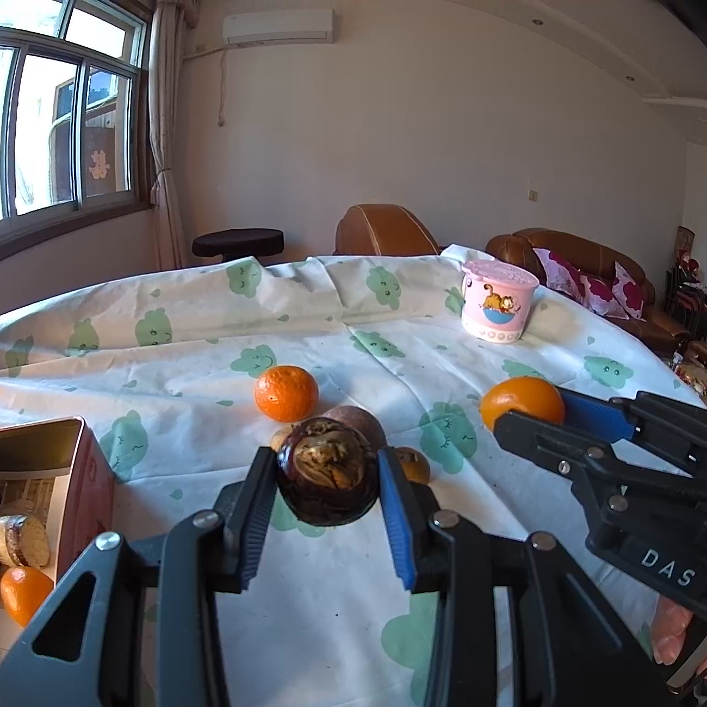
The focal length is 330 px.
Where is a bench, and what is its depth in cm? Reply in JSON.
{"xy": [205, 348], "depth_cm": 32.6}
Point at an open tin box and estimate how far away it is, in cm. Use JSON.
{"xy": [80, 435], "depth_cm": 14.8}
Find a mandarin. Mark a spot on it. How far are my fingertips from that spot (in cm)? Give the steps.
Where the fingertips would meet: at (325, 458), depth ≈ 13.1 cm
Mandarin: at (287, 393), depth ≈ 22.6 cm
Ahead = object depth - fingertip depth = 22.6 - 13.1 = 9.5 cm
Right of the fingertips ≈ -2.6 cm
Down from the fingertips ≈ -2.0 cm
Straight-line distance = √(ahead² + right² + down²) = √(9.5² + (-2.6)² + (-2.0)²) = 10.1 cm
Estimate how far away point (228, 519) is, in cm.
7.7
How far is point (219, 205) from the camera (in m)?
2.170
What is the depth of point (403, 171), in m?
2.054
